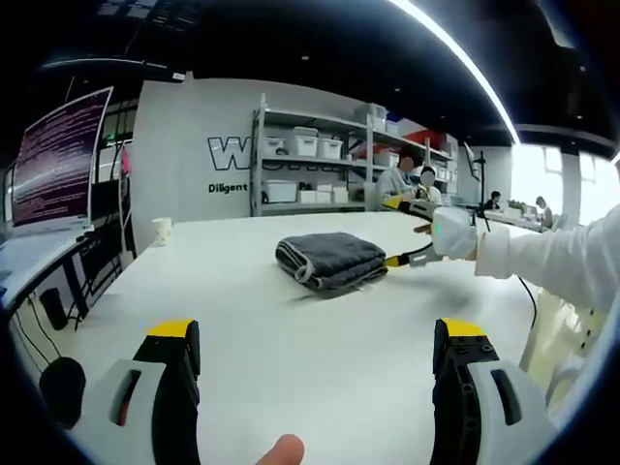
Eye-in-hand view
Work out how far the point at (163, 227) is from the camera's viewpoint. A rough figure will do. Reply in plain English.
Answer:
The camera is separated from the point at (163, 227) by 52 cm.
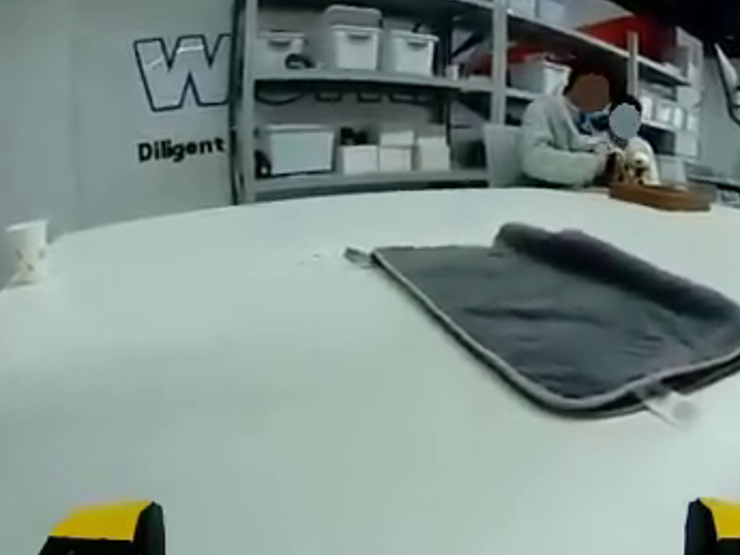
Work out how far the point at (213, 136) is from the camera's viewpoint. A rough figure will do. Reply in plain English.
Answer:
The camera is separated from the point at (213, 136) by 254 cm.
